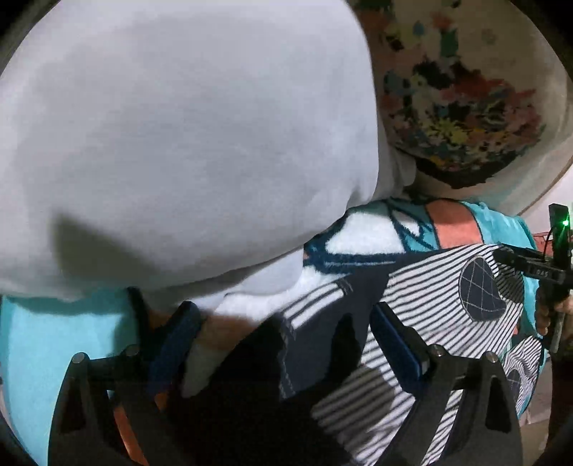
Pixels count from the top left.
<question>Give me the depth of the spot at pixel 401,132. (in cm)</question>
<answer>Roughly 12.8 cm.</answer>
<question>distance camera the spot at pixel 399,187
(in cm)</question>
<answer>Roughly 20.2 cm.</answer>
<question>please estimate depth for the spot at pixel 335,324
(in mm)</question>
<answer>Roughly 122 mm.</answer>
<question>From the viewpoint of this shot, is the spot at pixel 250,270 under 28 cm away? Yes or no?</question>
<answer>Yes.</answer>
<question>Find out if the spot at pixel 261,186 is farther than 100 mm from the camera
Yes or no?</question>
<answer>No.</answer>
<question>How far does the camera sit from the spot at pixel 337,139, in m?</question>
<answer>Roughly 0.073 m.</answer>
